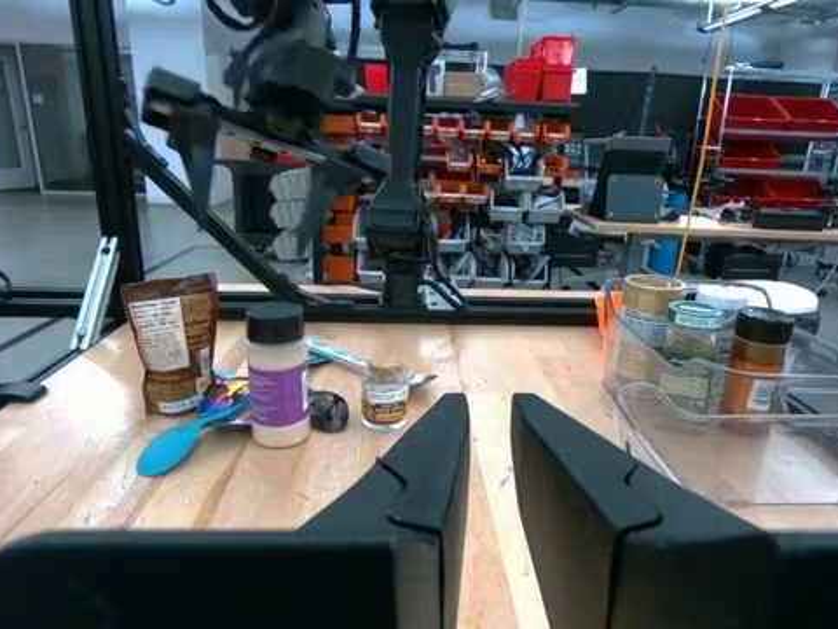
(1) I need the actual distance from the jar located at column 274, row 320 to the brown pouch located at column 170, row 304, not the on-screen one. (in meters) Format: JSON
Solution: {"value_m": 0.11}
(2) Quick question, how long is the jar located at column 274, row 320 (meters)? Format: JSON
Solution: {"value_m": 0.11}
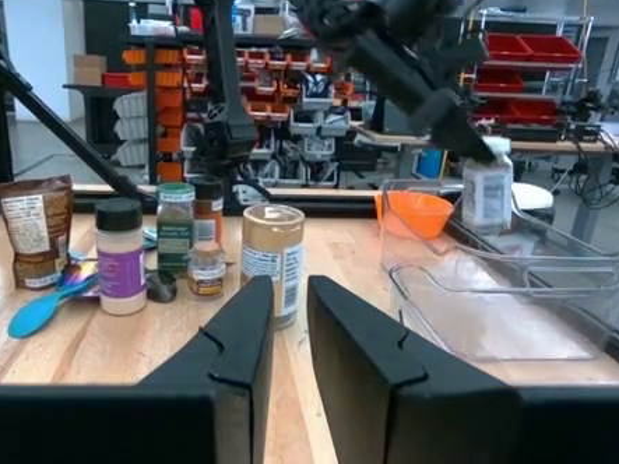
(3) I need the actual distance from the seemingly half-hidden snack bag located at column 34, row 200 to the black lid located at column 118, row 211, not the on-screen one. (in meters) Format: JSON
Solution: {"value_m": 0.11}
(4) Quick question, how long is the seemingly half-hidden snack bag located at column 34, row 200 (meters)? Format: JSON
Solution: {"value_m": 0.11}
